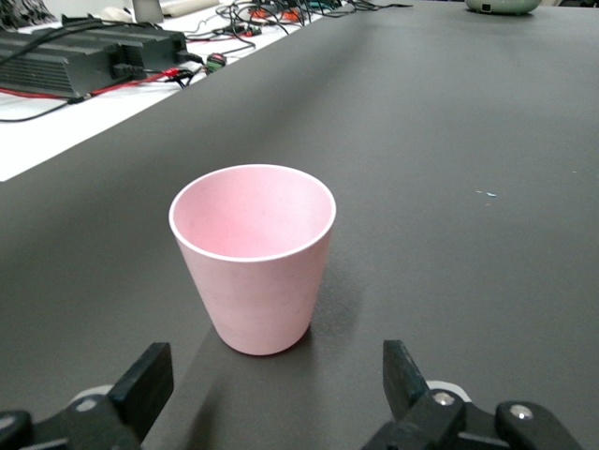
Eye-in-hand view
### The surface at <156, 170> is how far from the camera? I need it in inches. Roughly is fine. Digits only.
14

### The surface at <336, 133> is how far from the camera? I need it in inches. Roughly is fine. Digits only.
17

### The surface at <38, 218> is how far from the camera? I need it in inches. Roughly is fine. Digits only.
12

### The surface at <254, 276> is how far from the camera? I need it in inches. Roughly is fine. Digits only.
6

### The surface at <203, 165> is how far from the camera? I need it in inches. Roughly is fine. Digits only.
14

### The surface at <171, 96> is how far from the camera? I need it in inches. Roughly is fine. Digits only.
21

